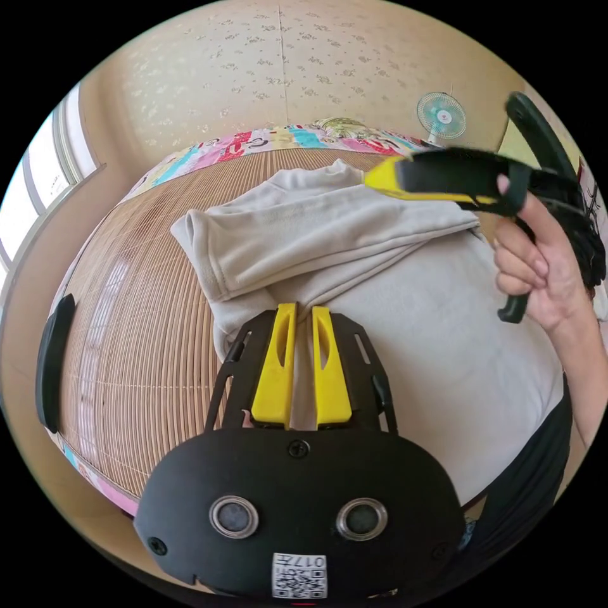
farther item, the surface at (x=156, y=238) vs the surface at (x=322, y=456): The surface at (x=156, y=238).
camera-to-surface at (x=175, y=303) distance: 20 centimeters.
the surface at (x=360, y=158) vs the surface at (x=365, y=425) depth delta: 41 centimeters.
